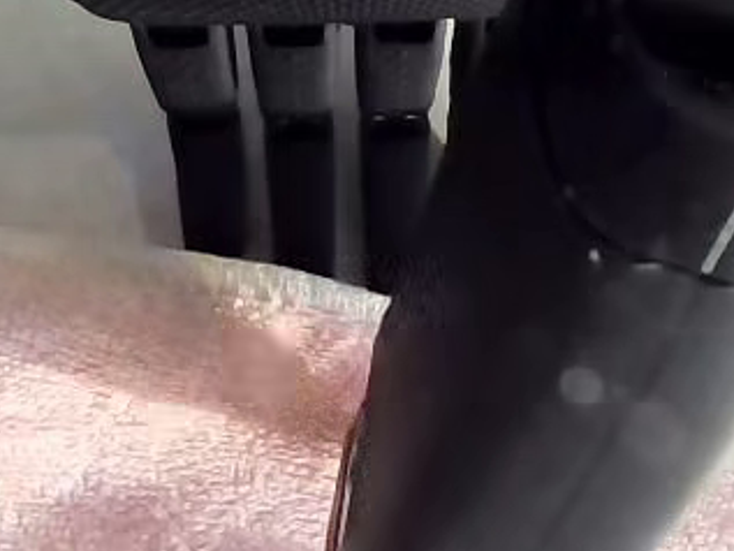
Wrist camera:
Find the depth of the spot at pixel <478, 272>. ~6.0 centimetres
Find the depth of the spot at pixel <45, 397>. ~10.9 centimetres
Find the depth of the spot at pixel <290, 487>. ~10.8 centimetres
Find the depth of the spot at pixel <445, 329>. ~6.4 centimetres
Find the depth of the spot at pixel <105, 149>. ~16.4 centimetres
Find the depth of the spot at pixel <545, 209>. ~5.4 centimetres
